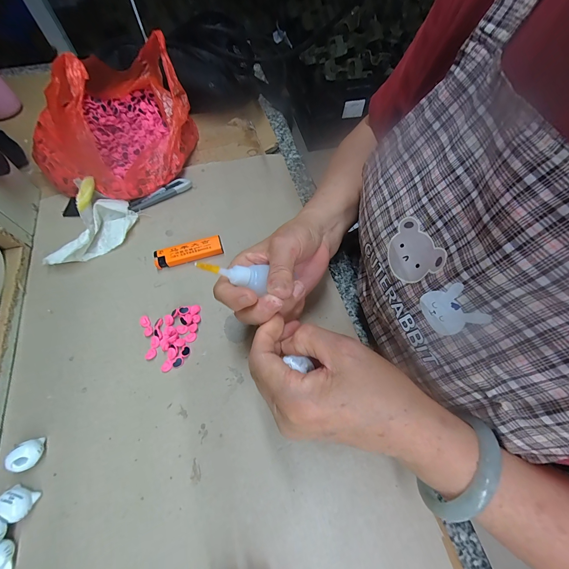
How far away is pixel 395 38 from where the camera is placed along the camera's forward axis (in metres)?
1.48

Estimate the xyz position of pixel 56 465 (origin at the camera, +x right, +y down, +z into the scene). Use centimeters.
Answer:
(-20.4, 16.2, 24.6)

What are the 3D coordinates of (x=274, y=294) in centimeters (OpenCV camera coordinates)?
(-0.8, 0.8, 19.8)

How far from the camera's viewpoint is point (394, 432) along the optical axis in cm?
16.1

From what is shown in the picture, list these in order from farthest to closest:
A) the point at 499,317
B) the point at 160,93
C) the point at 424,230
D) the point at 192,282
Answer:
the point at 160,93 → the point at 192,282 → the point at 424,230 → the point at 499,317

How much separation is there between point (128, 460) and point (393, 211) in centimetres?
31.6

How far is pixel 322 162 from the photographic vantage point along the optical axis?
62.68 inches

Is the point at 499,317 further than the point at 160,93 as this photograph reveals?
No

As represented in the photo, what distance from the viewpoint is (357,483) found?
233 mm

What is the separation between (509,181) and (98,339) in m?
0.38

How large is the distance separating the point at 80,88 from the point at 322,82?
54.07 inches

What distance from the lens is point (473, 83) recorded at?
183 millimetres

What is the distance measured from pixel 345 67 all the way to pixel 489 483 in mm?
1598

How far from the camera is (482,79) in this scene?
0.18 m

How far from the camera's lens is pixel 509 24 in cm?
16.5

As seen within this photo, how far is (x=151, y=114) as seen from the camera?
403 mm

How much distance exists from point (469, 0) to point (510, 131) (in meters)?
0.10

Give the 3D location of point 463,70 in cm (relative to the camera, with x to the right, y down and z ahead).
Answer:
(12.1, -14.5, 18.6)

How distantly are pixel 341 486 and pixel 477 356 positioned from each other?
15.7 cm

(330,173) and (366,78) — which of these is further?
(366,78)

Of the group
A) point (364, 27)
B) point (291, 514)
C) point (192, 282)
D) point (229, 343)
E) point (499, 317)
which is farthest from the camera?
point (364, 27)

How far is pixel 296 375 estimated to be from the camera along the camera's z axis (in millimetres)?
168

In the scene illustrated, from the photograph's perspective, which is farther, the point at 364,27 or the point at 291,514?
the point at 364,27
